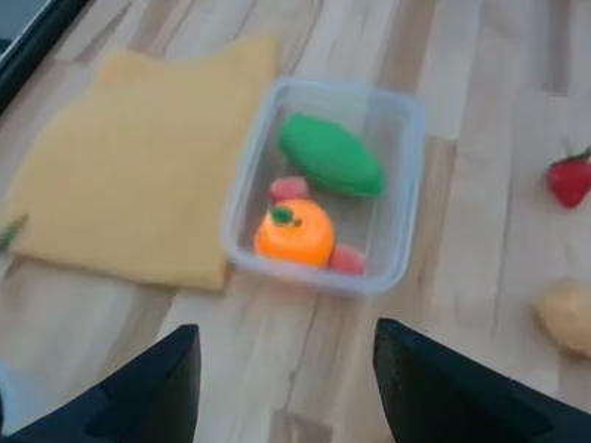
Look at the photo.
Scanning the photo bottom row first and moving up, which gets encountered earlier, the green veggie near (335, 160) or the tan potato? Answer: The tan potato.
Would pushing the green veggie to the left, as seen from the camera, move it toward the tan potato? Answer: No.
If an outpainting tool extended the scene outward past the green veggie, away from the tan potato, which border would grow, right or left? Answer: Left.
